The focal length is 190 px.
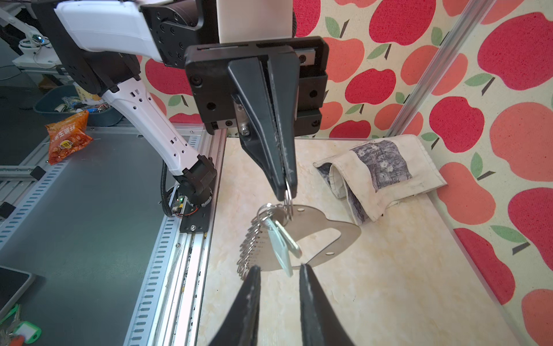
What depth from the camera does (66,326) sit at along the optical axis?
0.381 m

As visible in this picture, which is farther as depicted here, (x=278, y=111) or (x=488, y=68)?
(x=488, y=68)

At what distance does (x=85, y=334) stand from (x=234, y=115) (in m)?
0.540

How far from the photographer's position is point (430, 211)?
0.633 m

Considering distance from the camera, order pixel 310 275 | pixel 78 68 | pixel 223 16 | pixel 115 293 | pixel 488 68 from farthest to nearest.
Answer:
pixel 488 68 → pixel 115 293 → pixel 78 68 → pixel 223 16 → pixel 310 275

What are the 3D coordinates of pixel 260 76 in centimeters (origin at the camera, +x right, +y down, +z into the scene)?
(-1.0, -4.5, 10.4)

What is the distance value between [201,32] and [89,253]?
568 millimetres

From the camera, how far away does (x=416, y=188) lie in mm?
627

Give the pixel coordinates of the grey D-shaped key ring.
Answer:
(307, 217)

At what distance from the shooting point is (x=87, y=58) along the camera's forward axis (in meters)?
0.286

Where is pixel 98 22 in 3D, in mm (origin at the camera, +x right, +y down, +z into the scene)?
(-210, -157, 225)

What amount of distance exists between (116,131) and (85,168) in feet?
0.564

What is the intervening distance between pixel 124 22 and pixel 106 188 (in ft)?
1.752

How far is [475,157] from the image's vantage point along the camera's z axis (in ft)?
1.810

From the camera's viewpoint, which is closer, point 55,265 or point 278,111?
point 278,111

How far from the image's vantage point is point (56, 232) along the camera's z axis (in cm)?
48.2

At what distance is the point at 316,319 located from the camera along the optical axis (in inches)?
2.53

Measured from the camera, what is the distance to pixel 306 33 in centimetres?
56.5
